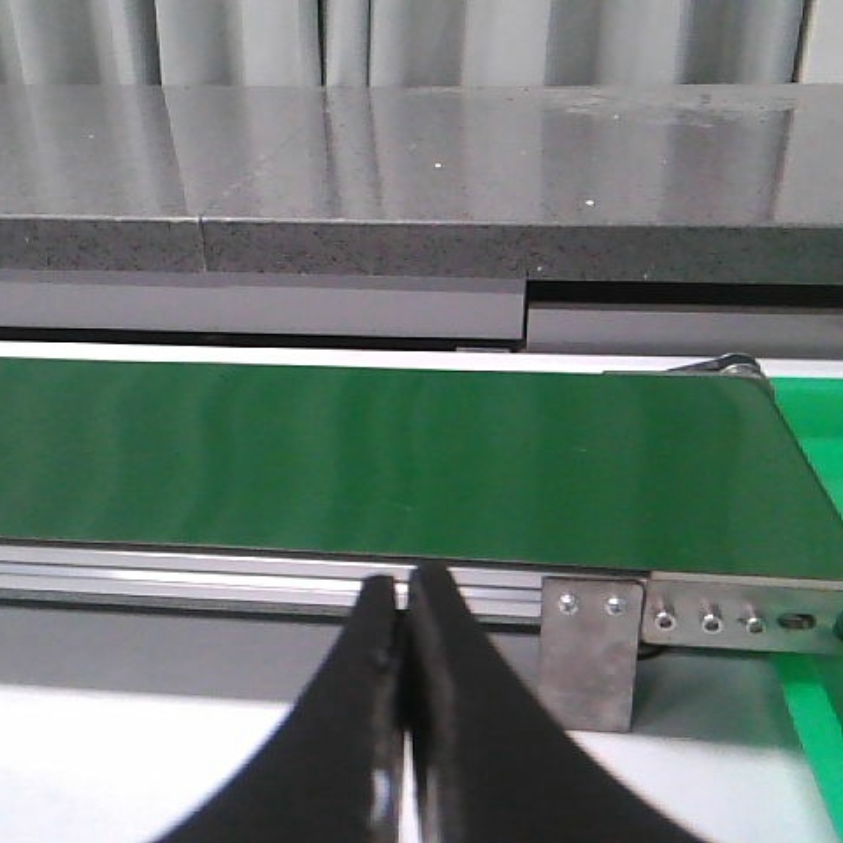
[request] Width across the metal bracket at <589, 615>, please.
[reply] 32 mm.
